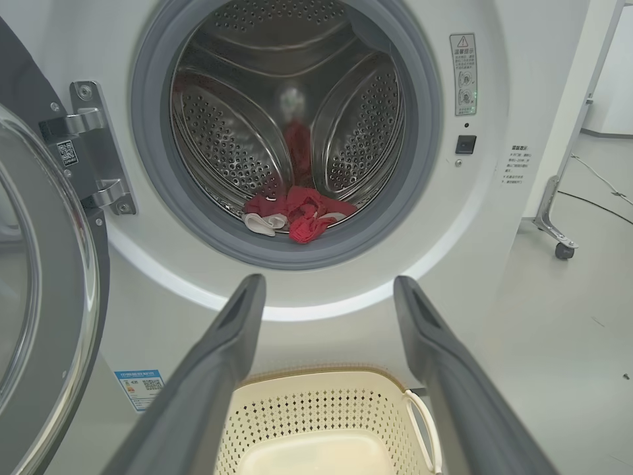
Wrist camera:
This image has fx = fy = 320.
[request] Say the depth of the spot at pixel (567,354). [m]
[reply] ~0.618 meters
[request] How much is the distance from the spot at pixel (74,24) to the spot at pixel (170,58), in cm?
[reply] ~7.4 centimeters
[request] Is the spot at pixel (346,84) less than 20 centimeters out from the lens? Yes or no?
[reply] no
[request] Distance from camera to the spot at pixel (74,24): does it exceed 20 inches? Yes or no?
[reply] no
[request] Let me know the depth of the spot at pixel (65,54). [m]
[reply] ~0.261 meters
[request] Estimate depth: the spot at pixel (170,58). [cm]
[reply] ~27.3 centimeters
